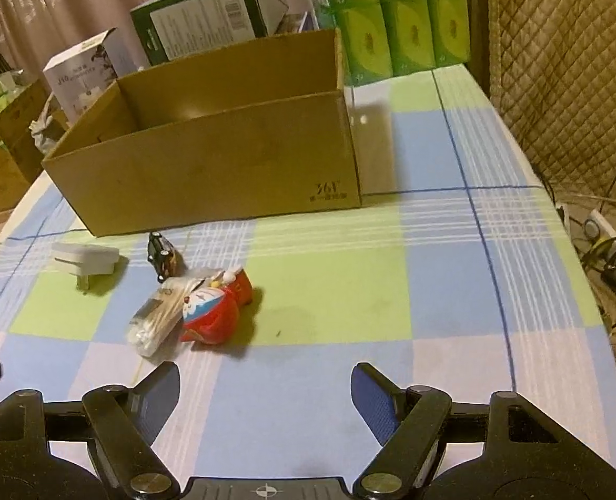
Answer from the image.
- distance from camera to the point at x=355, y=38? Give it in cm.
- about 53.2 centimeters
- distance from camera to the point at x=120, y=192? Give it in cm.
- about 38.9 centimeters
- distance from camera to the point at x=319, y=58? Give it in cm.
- about 47.1 centimeters
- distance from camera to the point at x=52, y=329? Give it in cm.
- about 35.3 centimeters
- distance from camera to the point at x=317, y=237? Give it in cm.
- about 37.5 centimeters
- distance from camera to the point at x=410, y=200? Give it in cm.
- about 38.8 centimeters
